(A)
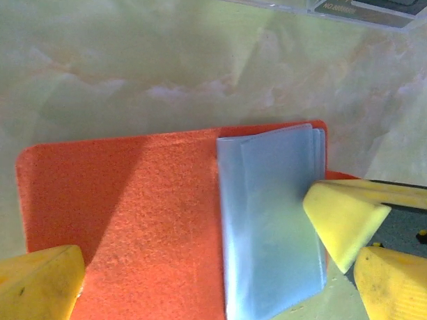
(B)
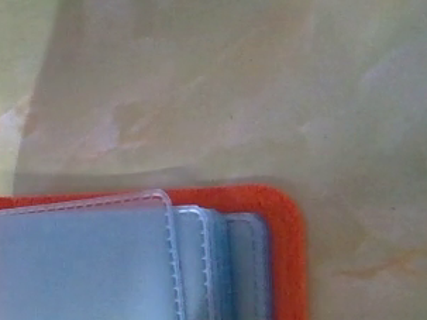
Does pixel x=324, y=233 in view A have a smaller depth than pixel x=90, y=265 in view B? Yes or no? No.
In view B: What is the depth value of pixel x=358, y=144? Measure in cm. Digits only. 8.7
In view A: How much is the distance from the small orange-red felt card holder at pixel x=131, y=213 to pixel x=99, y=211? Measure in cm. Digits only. 1.2
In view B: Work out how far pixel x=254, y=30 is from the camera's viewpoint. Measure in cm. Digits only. 9.7
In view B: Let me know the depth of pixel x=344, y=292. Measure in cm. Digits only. 8.6
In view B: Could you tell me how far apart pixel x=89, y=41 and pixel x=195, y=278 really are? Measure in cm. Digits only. 5.6
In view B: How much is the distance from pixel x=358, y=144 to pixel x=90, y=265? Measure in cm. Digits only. 5.0
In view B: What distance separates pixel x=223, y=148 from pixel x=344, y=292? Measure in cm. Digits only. 3.1
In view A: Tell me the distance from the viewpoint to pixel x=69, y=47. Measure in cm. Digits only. 9.3
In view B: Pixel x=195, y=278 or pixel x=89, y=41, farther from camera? pixel x=89, y=41
